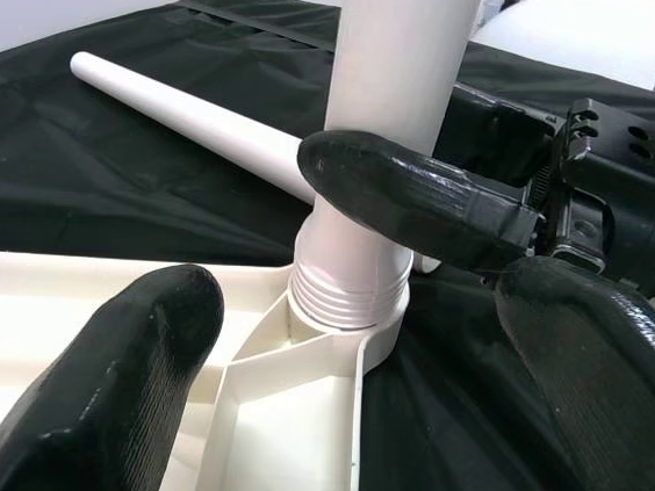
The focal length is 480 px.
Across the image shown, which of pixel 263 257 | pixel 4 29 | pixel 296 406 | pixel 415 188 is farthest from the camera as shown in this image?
pixel 4 29

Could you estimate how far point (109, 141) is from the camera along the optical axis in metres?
0.27

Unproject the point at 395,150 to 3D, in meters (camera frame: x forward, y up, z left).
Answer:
(0.116, 0.024, -0.017)

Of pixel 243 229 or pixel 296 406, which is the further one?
pixel 243 229

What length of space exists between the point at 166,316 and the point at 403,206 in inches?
2.56

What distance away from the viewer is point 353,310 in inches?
6.16

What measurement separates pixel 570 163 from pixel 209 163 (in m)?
0.18

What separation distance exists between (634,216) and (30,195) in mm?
253

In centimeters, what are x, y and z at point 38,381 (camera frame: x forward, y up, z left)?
(6.1, -1.8, 3.9)

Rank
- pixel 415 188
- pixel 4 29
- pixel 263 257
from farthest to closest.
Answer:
pixel 4 29 > pixel 263 257 > pixel 415 188

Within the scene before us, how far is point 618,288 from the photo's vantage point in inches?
2.94

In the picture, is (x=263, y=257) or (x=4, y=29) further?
(x=4, y=29)

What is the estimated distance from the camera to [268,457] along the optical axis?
0.477 ft

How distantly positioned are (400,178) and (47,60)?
352mm

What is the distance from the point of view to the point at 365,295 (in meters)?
0.16

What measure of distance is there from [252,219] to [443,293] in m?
0.09

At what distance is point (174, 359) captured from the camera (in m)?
0.08

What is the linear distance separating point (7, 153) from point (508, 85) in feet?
1.12

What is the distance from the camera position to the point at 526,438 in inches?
5.85

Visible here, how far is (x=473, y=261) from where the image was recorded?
12.0cm

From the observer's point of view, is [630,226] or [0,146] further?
[0,146]

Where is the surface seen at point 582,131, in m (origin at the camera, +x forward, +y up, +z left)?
(0.139, 0.034, -0.076)

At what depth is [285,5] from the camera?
1.528 ft
